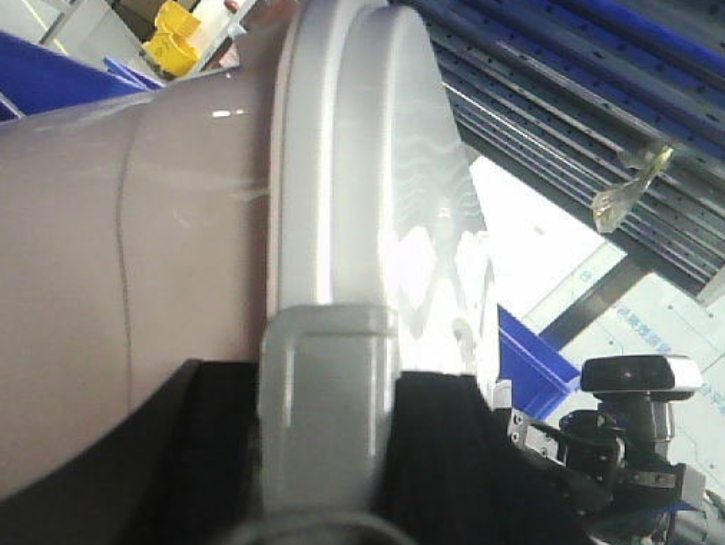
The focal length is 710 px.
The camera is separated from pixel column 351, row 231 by 11 cm.
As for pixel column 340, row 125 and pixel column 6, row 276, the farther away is pixel column 6, row 276.
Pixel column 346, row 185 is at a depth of 11 cm.
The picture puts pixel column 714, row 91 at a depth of 59 cm.
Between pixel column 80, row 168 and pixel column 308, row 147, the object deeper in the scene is pixel column 80, row 168.
